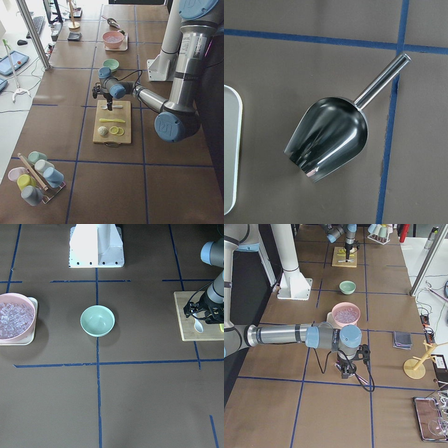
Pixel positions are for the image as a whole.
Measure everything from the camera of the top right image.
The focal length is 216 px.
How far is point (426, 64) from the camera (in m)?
0.332
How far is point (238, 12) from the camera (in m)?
0.348
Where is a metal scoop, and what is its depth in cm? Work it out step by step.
Location: (329, 137)
Opposite edges: (298, 166), (408, 56)
Size in pixels = sqrt((408 - 298)**2 + (166 - 56)**2) = 156 px
Actual size ~ 23.6 cm
Depth = focal length * actual size / size in pixels = 216 * 23.6 / 156 = 32.7 cm
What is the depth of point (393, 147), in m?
0.345
